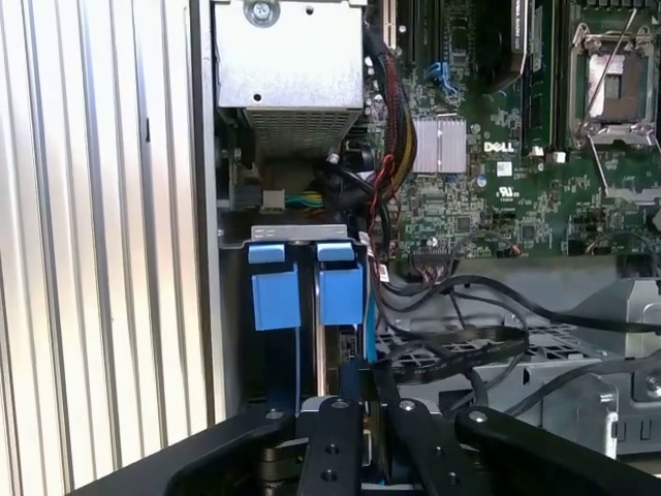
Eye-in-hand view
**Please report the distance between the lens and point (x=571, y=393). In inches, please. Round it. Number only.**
10

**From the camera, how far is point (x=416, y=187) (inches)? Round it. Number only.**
13

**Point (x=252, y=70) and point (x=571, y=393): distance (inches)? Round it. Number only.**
10

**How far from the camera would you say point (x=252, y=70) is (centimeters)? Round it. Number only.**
17

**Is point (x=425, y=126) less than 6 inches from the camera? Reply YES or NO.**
NO.

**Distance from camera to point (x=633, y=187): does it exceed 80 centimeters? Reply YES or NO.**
NO.

